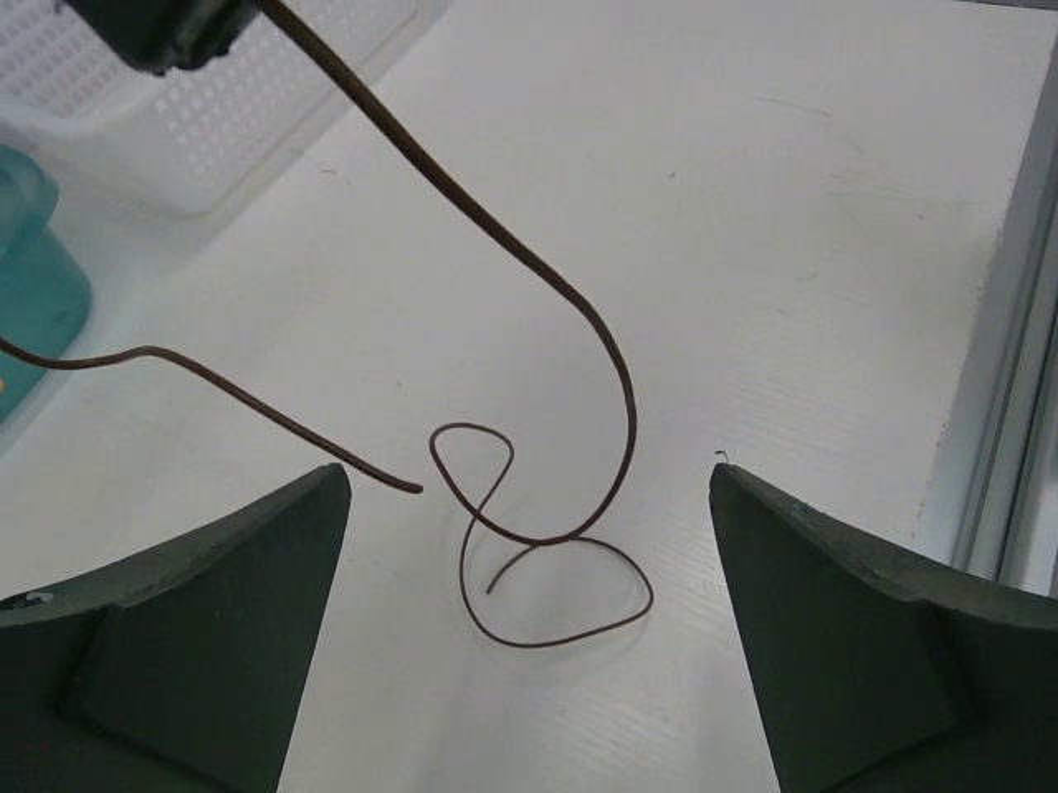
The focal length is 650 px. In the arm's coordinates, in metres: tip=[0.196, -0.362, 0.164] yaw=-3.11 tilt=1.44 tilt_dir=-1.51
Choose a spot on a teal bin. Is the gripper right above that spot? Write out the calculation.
Teal bin: at (45, 293)
Going straight down, the gripper lands at: (568, 636)
Offset right in the picture: about -0.299 m
Offset up in the picture: about 0.203 m
Picture right, in the arm's axes = (cos(yaw), sin(yaw)) = (cos(-3.11), sin(-3.11)) = (-1.000, -0.032)
Picture up, in the arm's axes = (-sin(yaw), cos(yaw)) = (0.032, -1.000)
Move = offset right * picture right + offset up * picture up = -0.299 * (-1.000, -0.032) + 0.203 * (0.032, -1.000) = (0.305, -0.193) m
New position = tip + move = (0.196, -0.362) + (0.305, -0.193) = (0.501, -0.555) m
Distance to move = sqrt(0.305^2 + (-0.193)^2) = 0.361 m
Lined up (within 0.02 m)? 0.361 >= 0.02, so no
